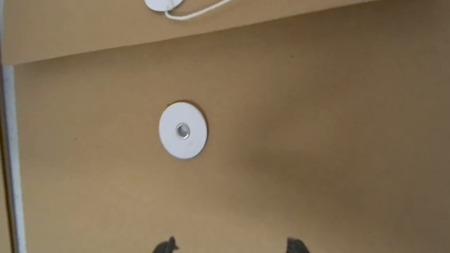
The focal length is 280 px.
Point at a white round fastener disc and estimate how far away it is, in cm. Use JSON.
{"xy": [184, 128], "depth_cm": 14.2}
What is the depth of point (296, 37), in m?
0.12
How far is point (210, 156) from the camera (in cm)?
13.8
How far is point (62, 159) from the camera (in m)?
0.17
